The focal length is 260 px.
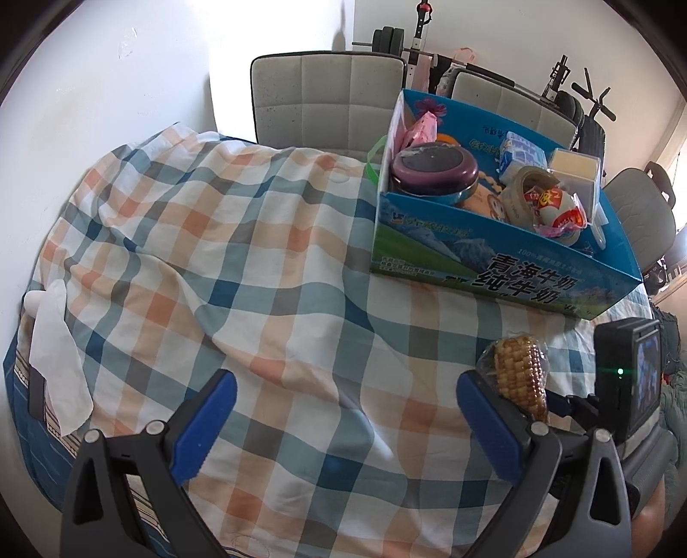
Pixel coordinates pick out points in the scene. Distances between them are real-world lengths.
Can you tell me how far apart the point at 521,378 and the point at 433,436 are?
0.094m

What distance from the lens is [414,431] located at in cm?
20.0

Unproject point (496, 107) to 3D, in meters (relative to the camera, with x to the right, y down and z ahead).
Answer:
(0.386, -0.475, 0.456)

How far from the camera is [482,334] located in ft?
0.783

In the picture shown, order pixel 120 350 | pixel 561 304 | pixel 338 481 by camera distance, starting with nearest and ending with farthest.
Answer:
1. pixel 338 481
2. pixel 120 350
3. pixel 561 304

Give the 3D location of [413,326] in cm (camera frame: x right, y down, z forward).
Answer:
(6.6, 3.0, 24.3)

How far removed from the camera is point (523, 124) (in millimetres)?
462

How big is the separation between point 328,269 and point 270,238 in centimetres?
7.4

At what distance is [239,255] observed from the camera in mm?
260

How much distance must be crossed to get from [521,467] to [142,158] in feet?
1.674

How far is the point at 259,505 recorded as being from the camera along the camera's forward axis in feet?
0.540

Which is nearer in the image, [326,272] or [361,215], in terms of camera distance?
[326,272]

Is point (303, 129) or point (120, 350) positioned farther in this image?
point (303, 129)

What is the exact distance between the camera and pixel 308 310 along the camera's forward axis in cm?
23.7

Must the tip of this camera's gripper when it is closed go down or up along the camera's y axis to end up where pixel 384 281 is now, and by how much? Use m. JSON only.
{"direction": "up", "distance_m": 0.048}

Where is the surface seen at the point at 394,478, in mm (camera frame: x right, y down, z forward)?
(42, 150, 175)

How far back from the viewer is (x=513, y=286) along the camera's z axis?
8.88 inches

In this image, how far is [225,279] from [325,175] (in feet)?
0.623

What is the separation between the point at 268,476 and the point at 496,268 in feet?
0.884

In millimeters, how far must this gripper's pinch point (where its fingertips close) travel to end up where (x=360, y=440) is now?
89

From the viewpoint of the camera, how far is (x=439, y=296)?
0.256m

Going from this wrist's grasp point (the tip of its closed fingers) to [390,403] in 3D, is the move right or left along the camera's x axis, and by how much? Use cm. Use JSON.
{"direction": "right", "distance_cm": 4.0}

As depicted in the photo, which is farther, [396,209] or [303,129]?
[303,129]

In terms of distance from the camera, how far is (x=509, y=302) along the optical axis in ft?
0.829

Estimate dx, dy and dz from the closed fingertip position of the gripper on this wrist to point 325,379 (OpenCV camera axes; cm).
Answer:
(-1.4, 3.0, 6.5)

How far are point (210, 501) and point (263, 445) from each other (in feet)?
0.282

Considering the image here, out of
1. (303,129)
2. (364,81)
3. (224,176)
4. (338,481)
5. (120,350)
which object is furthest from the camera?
(303,129)
